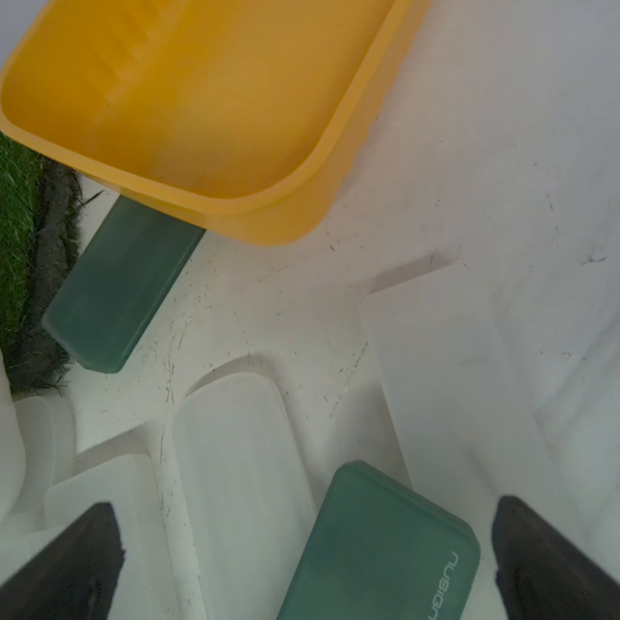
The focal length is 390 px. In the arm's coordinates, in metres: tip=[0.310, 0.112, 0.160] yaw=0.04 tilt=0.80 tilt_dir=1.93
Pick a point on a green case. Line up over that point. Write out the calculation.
Green case: pixel (383, 580)
Where the gripper would land: (369, 472)
Error right in the picture ≈ 0.005 m
Error up in the picture ≈ -0.043 m
Picture right, in the arm's axes = (cos(yaw), sin(yaw)) = (cos(0.04), sin(0.04)) = (0.999, 0.040)
Picture up, in the arm's axes = (-sin(yaw), cos(yaw)) = (-0.040, 0.999)
Move = error right × picture right + error up × picture up = 0.005 × (0.999, 0.040) + (-0.043) × (-0.040, 0.999) = (0.007, -0.043) m
New position = tip + move = (0.310, 0.112) + (0.007, -0.043) = (0.317, 0.069) m
Distance to move = √(0.007² + (-0.043)²) = 0.044 m
Lined up before moving (within 0.02 m)? 0.044 ≥ 0.02, so no
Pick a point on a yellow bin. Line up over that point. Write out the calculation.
Yellow bin: pixel (197, 78)
Where the gripper would land: (369, 472)
Error right in the picture ≈ -0.138 m
Error up in the picture ≈ 0.281 m
Picture right, in the arm's axes = (cos(yaw), sin(yaw)) = (cos(0.04), sin(0.04)) = (0.999, 0.040)
Picture up, in the arm's axes = (-sin(yaw), cos(yaw)) = (-0.040, 0.999)
Move = error right × picture right + error up × picture up = -0.138 × (0.999, 0.040) + 0.281 × (-0.040, 0.999) = (-0.149, 0.275) m
New position = tip + move = (0.310, 0.112) + (-0.149, 0.275) = (0.161, 0.387) m
Distance to move = √((-0.149)² + 0.275²) = 0.313 m
Lined up before moving (within 0.02 m)? 0.313 ≥ 0.02, so no
